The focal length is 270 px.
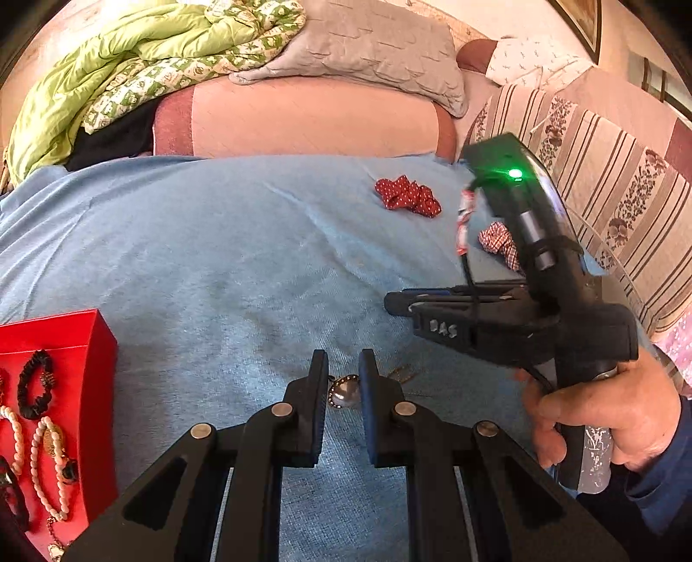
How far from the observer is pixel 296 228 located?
0.924 ft

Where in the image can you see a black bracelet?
[35,384]

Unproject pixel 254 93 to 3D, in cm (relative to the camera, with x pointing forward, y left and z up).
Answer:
(42.2, 18.7, 41.1)

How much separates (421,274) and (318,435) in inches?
8.52

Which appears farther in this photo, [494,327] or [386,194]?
[386,194]

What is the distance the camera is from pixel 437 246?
30.9cm

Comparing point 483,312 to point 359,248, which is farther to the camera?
point 359,248

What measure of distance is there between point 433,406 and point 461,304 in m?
0.075

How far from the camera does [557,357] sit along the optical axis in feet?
0.268

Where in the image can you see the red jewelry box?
[93,341]

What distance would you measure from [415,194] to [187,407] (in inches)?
13.77

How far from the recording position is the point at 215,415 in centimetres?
12.8

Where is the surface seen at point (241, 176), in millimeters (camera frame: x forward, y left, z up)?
(368, 161, 177)

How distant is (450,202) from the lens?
0.423 m

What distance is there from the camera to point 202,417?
0.412 ft

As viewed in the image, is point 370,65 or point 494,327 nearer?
point 494,327

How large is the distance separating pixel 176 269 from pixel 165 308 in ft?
0.152

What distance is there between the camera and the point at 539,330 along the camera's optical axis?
0.083 meters

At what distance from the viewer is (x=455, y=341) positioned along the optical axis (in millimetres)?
112
